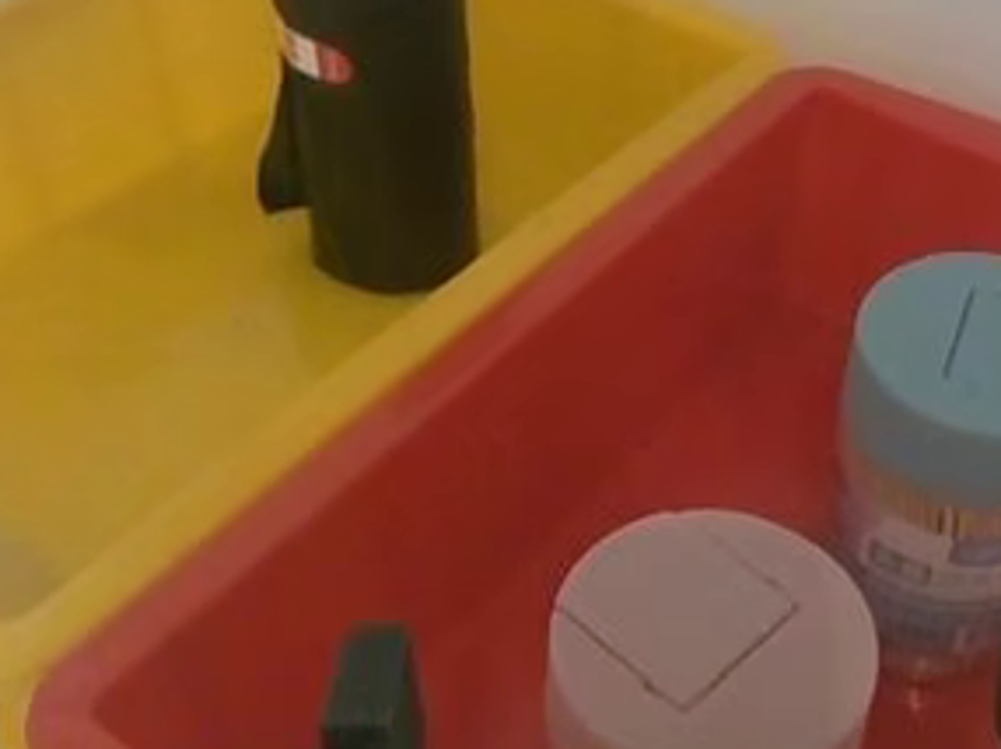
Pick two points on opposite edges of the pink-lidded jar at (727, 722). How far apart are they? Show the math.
True span: about 4.6 cm
Edge pixels: (547, 722), (866, 722)
Span in pixels = 866 - 547 = 319 px
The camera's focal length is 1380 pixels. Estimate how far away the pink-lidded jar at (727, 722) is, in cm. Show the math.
Depth = focal length * true span / span in pixels = 1380 * 4.6 / 319 = 19.9 cm
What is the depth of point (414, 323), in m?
0.269
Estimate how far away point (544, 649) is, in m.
0.297
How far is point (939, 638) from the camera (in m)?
0.280
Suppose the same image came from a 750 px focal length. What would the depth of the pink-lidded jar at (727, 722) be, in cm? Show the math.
Depth = focal length * true span / span in pixels = 750 * 4.6 / 319 = 10.8 cm
